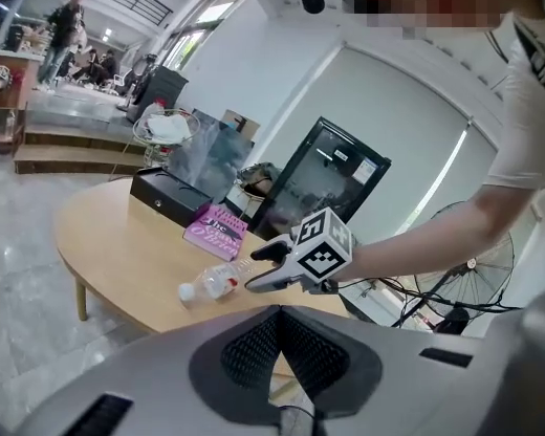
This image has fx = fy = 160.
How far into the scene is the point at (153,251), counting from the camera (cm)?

approximately 33.2 centimeters

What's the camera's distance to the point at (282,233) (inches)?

approximately 32.1 inches

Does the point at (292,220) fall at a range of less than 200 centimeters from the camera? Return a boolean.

true

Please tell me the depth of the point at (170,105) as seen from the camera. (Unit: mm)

approximately 1742 millimeters

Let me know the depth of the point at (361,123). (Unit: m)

approximately 1.385 meters

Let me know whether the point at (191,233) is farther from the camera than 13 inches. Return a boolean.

true

